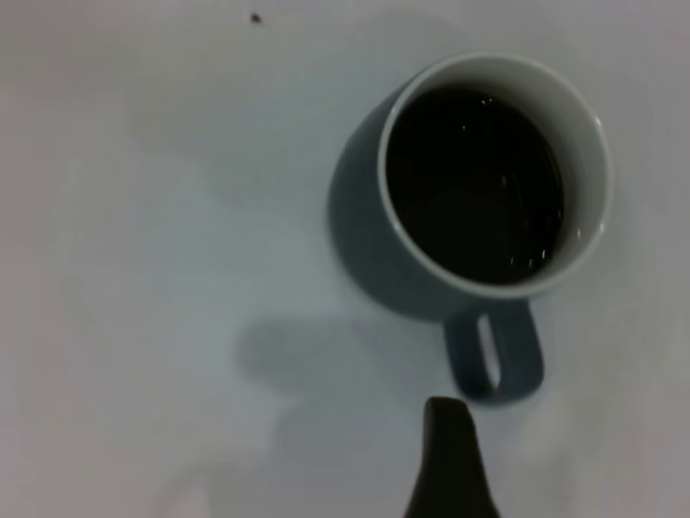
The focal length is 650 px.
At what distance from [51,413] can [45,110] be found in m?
0.110

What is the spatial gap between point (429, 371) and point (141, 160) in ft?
0.447

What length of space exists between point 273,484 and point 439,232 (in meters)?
0.115

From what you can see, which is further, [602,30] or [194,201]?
[602,30]

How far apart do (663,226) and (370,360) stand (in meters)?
0.139

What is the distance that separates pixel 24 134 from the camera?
24.1 cm

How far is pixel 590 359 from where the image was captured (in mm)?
267

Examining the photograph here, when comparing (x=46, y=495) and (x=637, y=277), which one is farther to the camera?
(x=637, y=277)

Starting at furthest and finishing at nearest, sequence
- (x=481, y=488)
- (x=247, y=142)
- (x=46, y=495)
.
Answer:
1. (x=247, y=142)
2. (x=46, y=495)
3. (x=481, y=488)

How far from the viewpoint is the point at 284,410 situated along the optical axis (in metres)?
0.244

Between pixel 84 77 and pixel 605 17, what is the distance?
0.713 feet

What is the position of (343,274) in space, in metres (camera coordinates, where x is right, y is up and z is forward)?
(0.002, -0.004, 0.255)

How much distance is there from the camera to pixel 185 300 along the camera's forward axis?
0.797 feet

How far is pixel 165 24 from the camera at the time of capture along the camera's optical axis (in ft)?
0.838

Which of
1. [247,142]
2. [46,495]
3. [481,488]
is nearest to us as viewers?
[481,488]

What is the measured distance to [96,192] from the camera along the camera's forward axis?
24.3cm

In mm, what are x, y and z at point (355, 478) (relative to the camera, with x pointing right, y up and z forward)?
(6, -80, 245)

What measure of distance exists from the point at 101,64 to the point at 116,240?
0.068m

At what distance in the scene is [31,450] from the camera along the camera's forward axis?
228mm

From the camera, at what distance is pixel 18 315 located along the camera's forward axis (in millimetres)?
233

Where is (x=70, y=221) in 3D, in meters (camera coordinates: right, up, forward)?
(-0.097, 0.016, 0.240)

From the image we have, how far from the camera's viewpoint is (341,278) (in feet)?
0.835

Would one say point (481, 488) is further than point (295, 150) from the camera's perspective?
No
